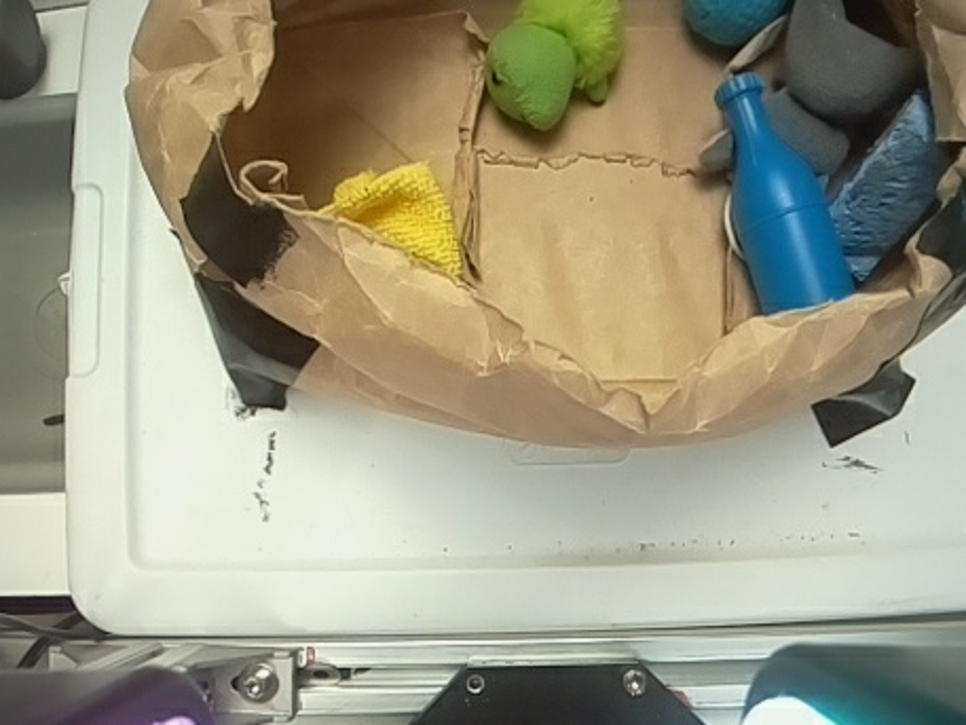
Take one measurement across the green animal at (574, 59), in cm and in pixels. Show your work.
Physical span ≈ 4.3 cm
Opposite edges: (516, 17), (607, 83)
Apparent span = √((607 - 516)² + (83 - 17)²) = 112 px
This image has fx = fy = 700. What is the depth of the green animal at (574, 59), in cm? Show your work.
Depth = focal length × physical span / apparent span = 700 × 4.3 / 112 = 26.9 cm
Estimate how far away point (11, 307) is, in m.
0.328
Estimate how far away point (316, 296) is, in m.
0.162
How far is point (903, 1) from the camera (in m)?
0.229
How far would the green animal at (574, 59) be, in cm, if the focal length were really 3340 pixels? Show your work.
Depth = focal length × physical span / apparent span = 3340 × 4.3 / 112 = 128.2 cm
